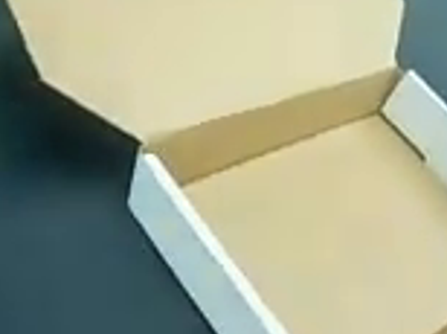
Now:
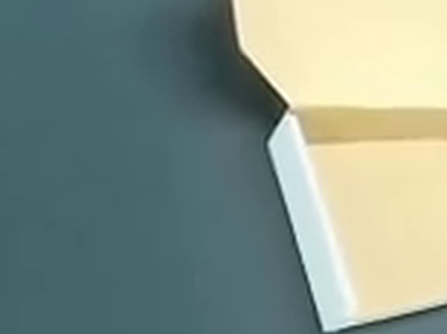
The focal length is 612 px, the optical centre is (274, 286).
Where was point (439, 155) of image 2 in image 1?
[354, 144]
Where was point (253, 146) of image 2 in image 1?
[113, 210]
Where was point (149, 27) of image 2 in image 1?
out of view
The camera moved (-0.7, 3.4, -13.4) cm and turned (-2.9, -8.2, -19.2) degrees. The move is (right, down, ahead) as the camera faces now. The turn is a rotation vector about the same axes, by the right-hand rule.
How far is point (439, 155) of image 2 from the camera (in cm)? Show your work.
In image 1: (354, 144)
Lens distortion: too large to triangulate
Estimated depth ≈ 48.8 cm
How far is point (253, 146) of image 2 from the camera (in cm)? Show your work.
In image 1: (113, 210)
Lens distortion: too large to triangulate
Estimated depth ≈ 42.3 cm
